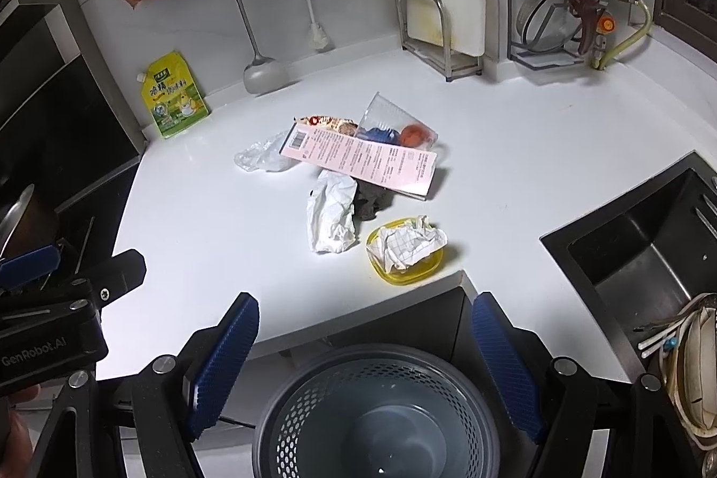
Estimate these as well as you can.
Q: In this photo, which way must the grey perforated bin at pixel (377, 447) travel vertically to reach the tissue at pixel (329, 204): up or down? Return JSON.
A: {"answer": "up"}
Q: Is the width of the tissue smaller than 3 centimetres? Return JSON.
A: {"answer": false}
